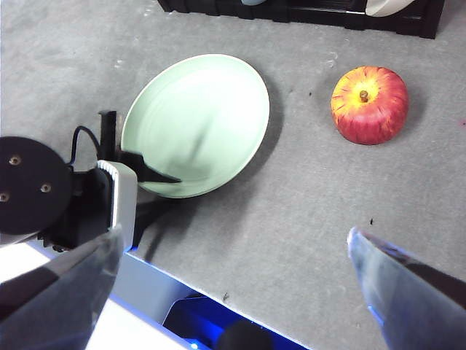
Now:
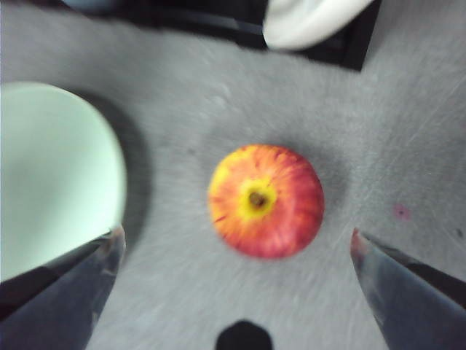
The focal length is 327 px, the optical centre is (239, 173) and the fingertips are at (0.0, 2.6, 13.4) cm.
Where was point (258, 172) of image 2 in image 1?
[366, 78]
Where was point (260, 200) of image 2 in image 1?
[367, 94]
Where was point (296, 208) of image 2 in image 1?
[391, 94]
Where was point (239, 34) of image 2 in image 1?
[346, 17]
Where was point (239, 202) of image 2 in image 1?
[353, 96]
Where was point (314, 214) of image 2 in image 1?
[402, 99]
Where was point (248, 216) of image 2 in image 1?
[359, 103]
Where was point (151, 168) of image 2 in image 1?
[282, 105]
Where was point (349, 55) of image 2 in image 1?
[425, 24]
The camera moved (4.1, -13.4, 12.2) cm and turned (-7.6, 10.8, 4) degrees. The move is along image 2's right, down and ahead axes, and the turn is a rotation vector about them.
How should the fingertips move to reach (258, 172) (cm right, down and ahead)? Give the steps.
Match in image 1: (366, 78)
Lens distortion: small
Without the rotation = (366, 78) rotated by (7.6, -10.8, -4) degrees = (295, 28)
Shift in y = 28 − 172 = -144 px
Pixels from centre = 28 − 173 = -145 px
Depth = (focal length × move down − pixels from centre × move ahead) / shift = (327 × (-13.4) − (-145) × 12.2) / (-144) = (-4381.8 − (-1769)) / (-144) = -2612.8 / (-144) = 18.1 cm
Right of the camera = (x − centre x) × depth / focal length = (258 − 239) × 18.1 / 327 = 1.1 cm
Down from the camera = (y − centre y) × depth / focal length = (172 − 173) × 18.1 / 327 = -0.1 cm
Offset = (right, down, depth) − fingertips = (1.1, -0.1, 18.1) − (0.0, 2.6, 13.4) = (1.1, -2.7, 4.7) cm
If I closed now, would that point be between the fingertips? no
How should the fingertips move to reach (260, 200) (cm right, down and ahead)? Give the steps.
Match in image 1: (367, 94)
Lens distortion: small
Without the rotation = (367, 94) rotated by (7.6, -10.8, -4) degrees = (297, 45)
Shift in y = 45 − 200 = -155 px
Pixels from centre = 45 − 173 = -128 px
Depth = (focal length × move down − pixels from centre × move ahead) / shift = (327 × (-13.4) − (-128) × 12.2) / (-155) = (-4381.8 − (-1561.6)) / (-155) = -2820.2 / (-155) = 18.2 cm
Right of the camera = (x − centre x) × depth / focal length = (260 − 239) × 18.2 / 327 = 1.2 cm
Down from the camera = (y − centre y) × depth / focal length = (200 − 173) × 18.2 / 327 = 1.5 cm
Offset = (right, down, depth) − fingertips = (1.2, 1.5, 18.2) − (0.0, 2.6, 13.4) = (1.2, -1.1, 4.8) cm
If I closed now, would that point be between the fingertips? no
